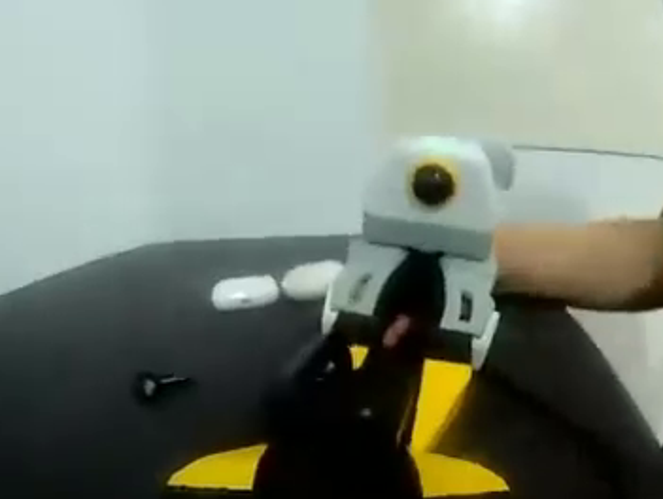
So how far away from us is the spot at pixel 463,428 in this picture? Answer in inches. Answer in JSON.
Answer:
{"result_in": 6.0}
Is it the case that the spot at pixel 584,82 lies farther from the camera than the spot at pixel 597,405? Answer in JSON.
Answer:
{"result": true}
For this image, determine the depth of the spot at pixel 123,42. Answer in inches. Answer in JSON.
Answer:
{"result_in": 26.1}
